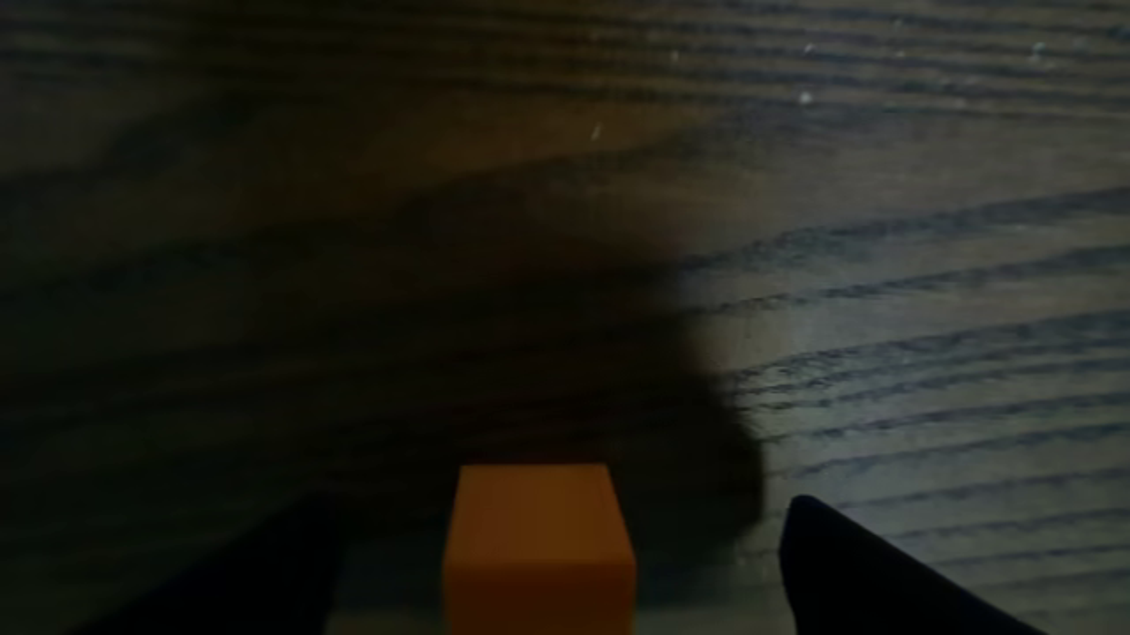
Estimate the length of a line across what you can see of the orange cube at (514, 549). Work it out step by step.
Real size ≈ 2.5 cm
Endpoints: (447, 549), (631, 549)
Size in pixels = 631 - 447 = 184 px
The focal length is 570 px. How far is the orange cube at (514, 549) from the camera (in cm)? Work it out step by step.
Depth = focal length · real size / size in pixels = 570 · 2.5 / 184 = 7.7 cm
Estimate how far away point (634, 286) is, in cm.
9.4
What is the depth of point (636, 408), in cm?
9.9
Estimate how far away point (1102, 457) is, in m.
0.107
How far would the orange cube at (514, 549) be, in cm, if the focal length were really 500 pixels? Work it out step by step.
Depth = focal length · real size / size in pixels = 500 · 2.5 / 184 = 6.8 cm
